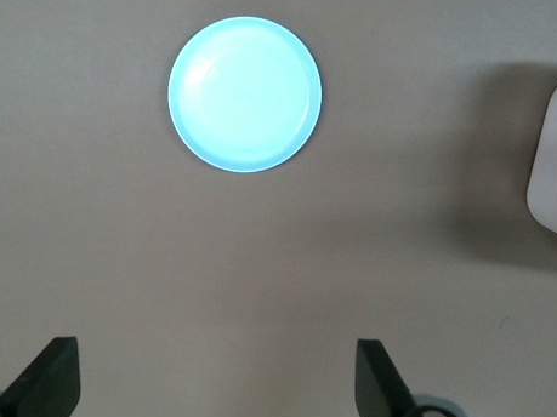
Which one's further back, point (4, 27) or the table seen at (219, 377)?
the table seen at (219, 377)
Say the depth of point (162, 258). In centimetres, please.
61.9 cm
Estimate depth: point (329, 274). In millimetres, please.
633 mm
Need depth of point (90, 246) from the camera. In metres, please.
0.612 m
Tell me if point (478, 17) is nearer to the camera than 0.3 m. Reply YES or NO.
NO
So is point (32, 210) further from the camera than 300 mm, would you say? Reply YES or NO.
YES
